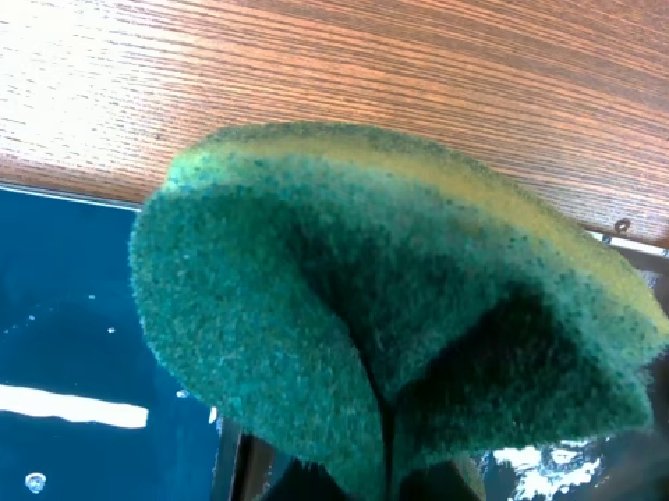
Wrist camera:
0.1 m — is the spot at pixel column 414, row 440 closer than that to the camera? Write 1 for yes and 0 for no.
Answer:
1
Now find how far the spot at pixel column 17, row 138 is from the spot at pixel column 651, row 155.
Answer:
0.279 m.
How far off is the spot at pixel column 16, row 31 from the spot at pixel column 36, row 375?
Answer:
0.132 m.
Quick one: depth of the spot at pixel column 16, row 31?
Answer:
0.168 m.
